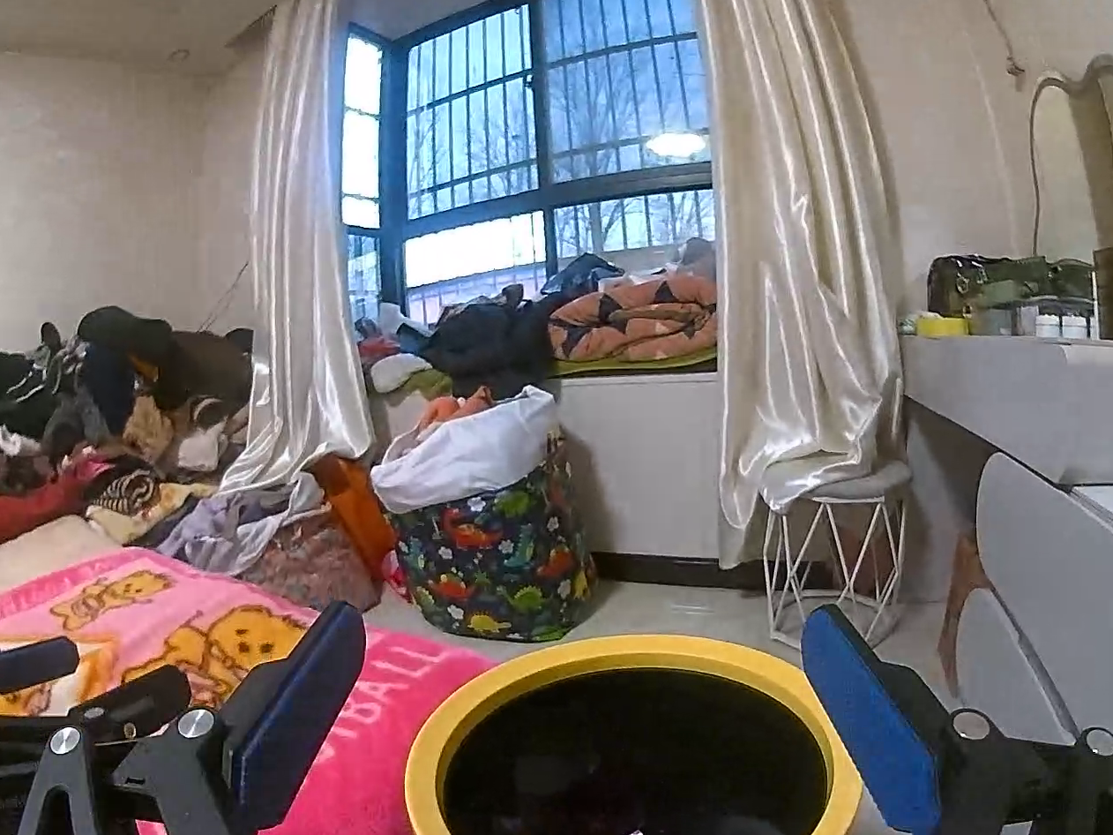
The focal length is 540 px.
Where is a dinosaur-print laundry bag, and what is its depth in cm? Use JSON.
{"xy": [496, 563], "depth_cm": 128.5}
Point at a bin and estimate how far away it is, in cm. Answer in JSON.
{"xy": [673, 738], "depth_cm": 39.0}
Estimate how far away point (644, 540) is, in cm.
162.6
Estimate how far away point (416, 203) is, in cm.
255.2
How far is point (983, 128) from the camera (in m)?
0.975
